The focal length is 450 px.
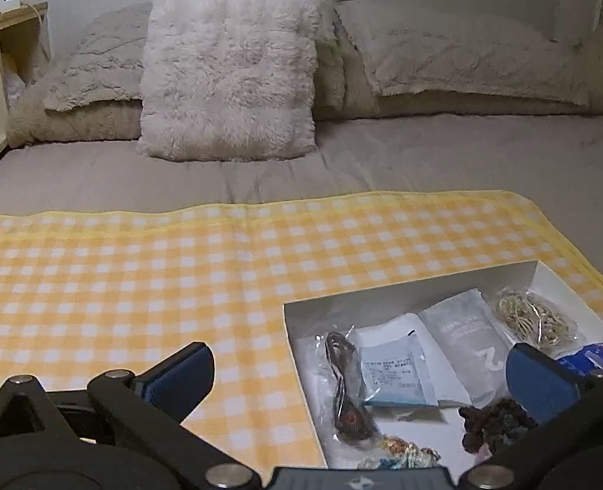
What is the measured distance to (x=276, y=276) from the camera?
550mm

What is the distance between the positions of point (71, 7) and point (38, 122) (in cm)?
46.9

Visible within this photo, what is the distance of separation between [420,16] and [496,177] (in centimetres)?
58.8

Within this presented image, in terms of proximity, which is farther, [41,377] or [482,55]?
[482,55]

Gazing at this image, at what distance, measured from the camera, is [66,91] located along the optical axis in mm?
830

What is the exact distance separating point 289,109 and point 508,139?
0.51 m

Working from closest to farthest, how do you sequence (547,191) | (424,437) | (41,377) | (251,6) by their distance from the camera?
(424,437)
(41,377)
(547,191)
(251,6)

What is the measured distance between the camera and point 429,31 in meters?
1.02

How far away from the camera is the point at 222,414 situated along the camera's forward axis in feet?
1.25

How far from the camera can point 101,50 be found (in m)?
0.86

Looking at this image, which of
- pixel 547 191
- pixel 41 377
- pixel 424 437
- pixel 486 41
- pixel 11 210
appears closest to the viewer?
pixel 424 437

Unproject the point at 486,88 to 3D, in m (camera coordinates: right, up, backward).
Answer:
(0.460, 0.400, -1.008)

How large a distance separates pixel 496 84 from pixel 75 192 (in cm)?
100.1

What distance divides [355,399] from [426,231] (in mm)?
329

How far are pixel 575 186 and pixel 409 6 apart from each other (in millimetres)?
745

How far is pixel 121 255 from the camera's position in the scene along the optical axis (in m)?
0.57

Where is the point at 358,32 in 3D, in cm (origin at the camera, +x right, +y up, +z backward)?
(13.5, 54.5, -103.9)

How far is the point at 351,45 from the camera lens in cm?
103.3

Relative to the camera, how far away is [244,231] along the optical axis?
63.0 cm

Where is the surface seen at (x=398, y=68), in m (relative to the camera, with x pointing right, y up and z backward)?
(0.219, 0.415, -0.969)

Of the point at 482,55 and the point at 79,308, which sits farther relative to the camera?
the point at 482,55

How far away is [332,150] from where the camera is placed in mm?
862

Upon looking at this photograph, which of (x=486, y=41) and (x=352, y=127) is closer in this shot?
(x=352, y=127)
